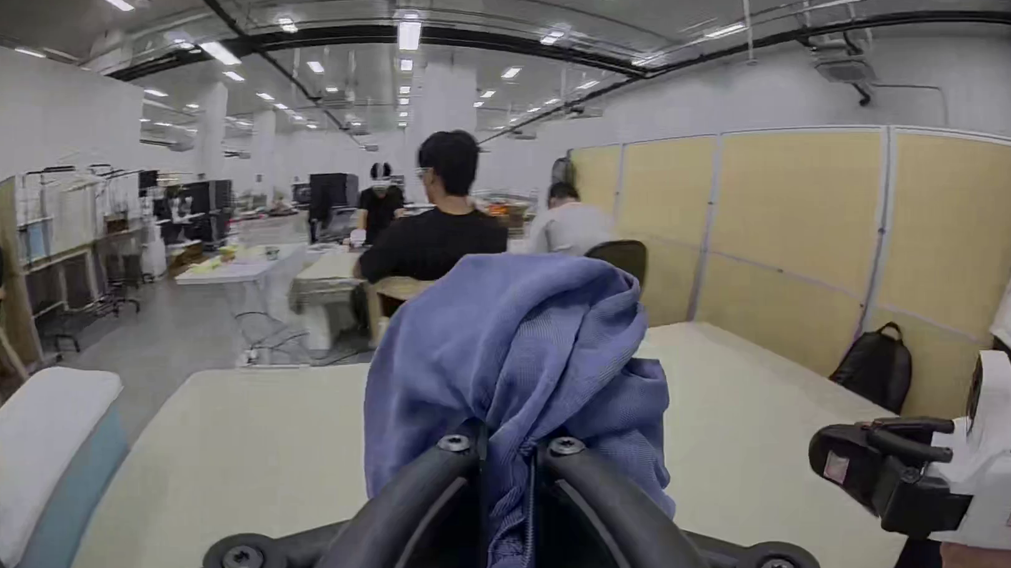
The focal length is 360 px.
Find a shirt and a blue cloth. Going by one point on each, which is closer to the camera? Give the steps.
Shirt: pixel (421, 247), depth: about 112.9 cm
Blue cloth: pixel (517, 364), depth: about 9.7 cm
Depths: 9.7 < 112.9
Answer: blue cloth
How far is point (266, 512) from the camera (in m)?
0.426
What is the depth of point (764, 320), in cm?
143.3
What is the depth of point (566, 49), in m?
5.915
